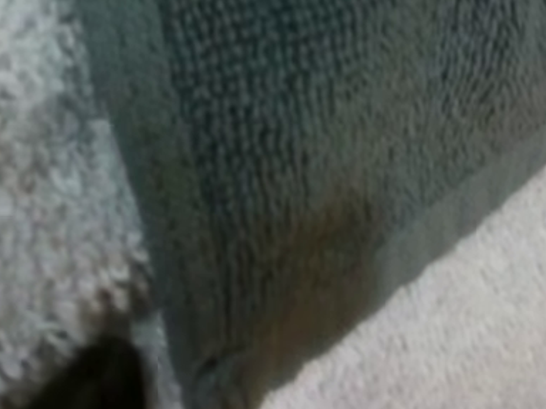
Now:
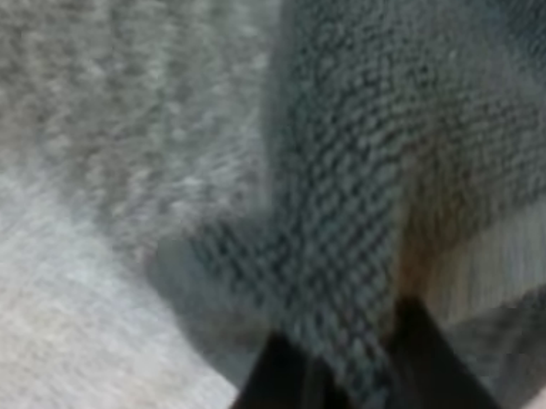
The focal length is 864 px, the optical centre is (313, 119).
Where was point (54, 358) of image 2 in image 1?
out of view
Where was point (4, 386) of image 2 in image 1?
out of view
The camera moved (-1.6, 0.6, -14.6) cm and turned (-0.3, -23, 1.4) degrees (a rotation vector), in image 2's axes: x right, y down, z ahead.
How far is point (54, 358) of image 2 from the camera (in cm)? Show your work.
In image 1: out of view, so can't triangulate
Depth ≈ 21.4 cm
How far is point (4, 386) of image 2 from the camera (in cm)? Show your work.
In image 1: out of view, so can't triangulate
Depth ≈ 21.1 cm
